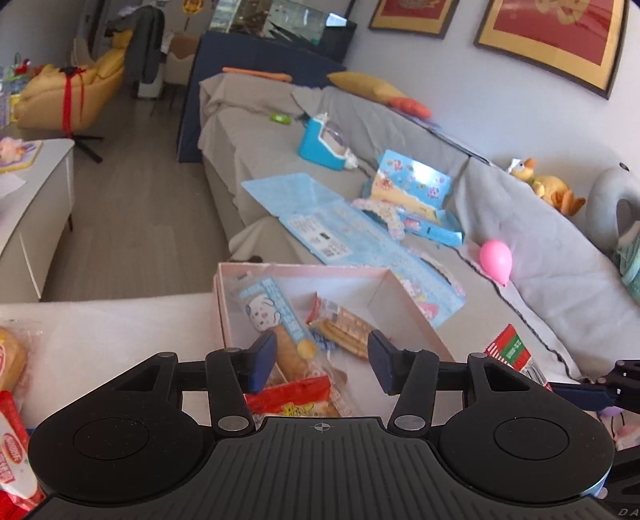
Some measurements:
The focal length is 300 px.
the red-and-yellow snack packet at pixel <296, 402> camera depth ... 19.8 cm.
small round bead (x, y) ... Small round bead not visible.
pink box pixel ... <412, 320>
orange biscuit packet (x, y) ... <344, 326>
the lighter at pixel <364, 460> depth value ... Lighter not found.
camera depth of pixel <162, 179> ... 150.7 cm.
